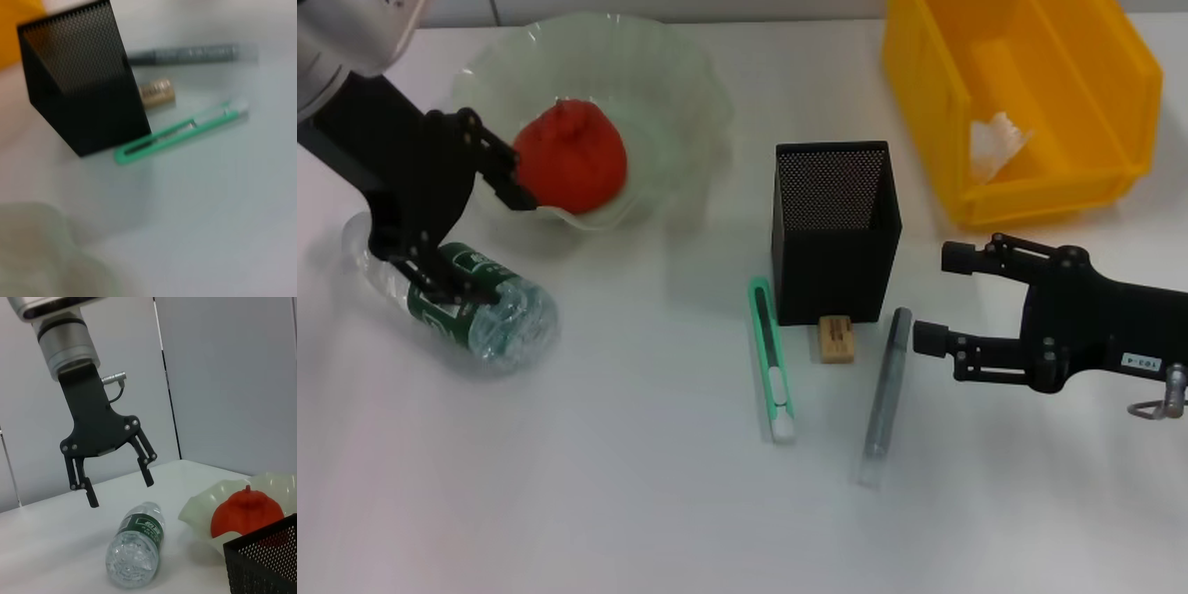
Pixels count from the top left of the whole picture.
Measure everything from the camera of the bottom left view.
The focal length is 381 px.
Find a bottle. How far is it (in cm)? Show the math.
Position in the image: (136, 549)
Edges: (111, 541), (160, 548)
Span in pixels = √((160 − 111)² + (548 − 541)²) = 49 px
Real span ≈ 5.8 cm
Distance = focal length × real span ÷ span in pixels = 381 × 5.8 ÷ 49 = 45.1 cm
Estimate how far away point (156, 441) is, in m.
0.964
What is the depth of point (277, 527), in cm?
29.2
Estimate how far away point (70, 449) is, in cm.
40.5
